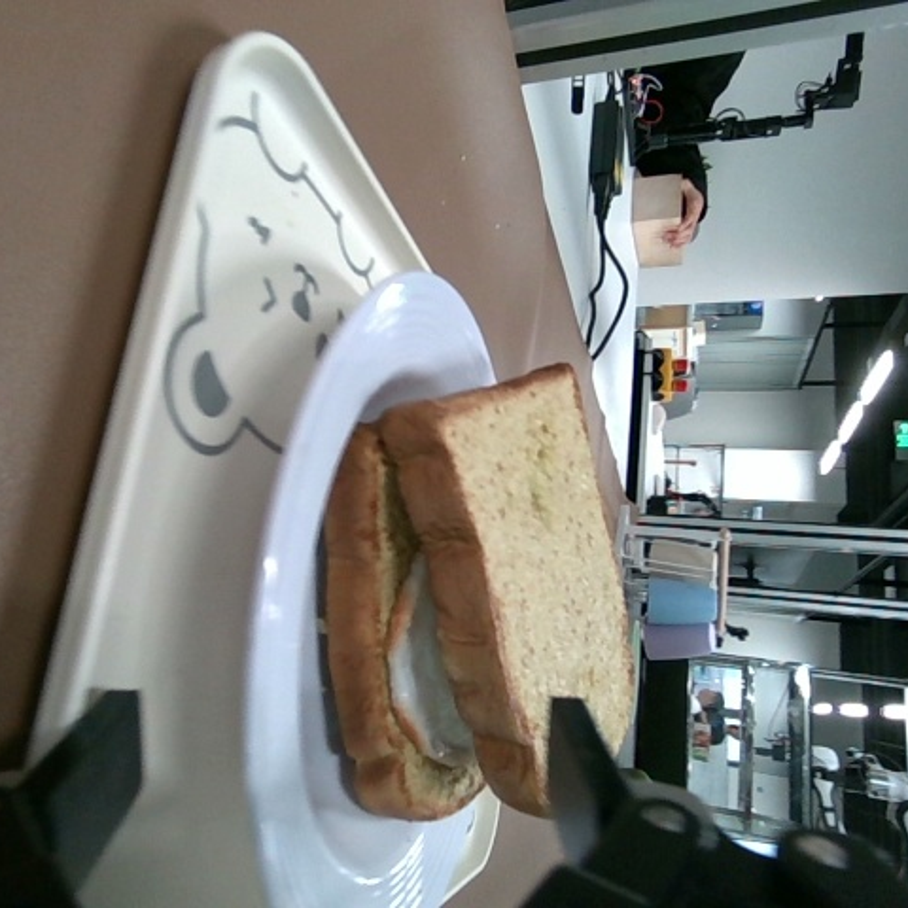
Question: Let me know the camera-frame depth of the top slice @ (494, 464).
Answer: approximately 0.208 m

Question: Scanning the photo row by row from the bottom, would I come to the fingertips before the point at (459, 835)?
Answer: no

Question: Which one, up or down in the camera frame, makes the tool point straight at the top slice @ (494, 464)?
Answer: up

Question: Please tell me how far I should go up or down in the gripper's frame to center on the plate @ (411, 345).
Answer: up by 0.092 m

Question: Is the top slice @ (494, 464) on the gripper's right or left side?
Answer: right

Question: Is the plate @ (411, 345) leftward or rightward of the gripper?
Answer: right

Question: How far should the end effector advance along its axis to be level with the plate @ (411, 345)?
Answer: approximately 0.056 m

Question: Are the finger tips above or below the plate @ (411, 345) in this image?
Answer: below

